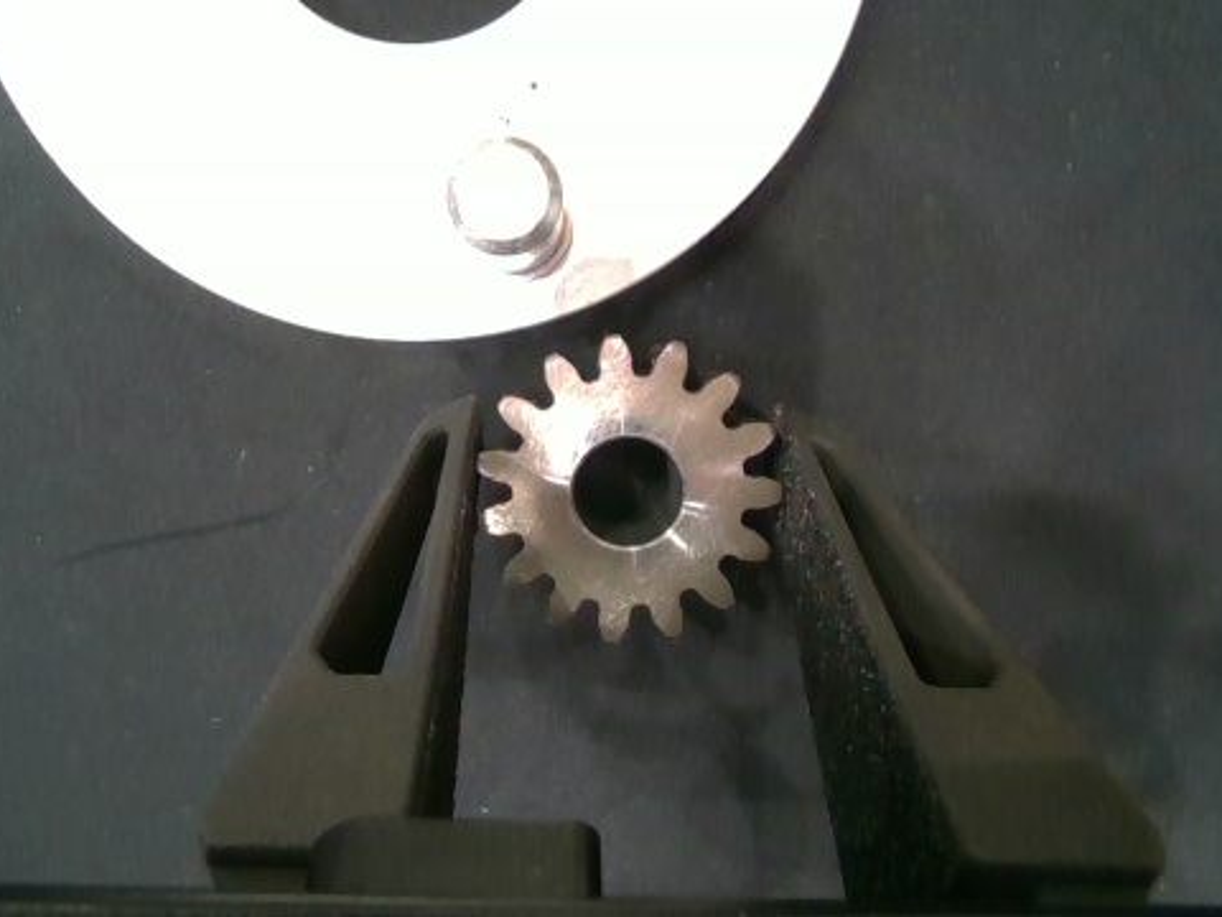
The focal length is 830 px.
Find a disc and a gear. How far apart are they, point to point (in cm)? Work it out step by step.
Disc: pixel (408, 192), depth ≈ 12.1 cm
Gear: pixel (635, 408), depth ≈ 11.8 cm
Gap in the image plane ≈ 4.6 cm
Depth gap = 12.1 − 11.8 = 0.3 cm
Total distance = √(gap in the image plane² + depth gap²) = √(4.6² + 0.3²) = 4.6 cm
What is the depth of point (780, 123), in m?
0.118
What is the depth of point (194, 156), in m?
0.121
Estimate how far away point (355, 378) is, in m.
0.133
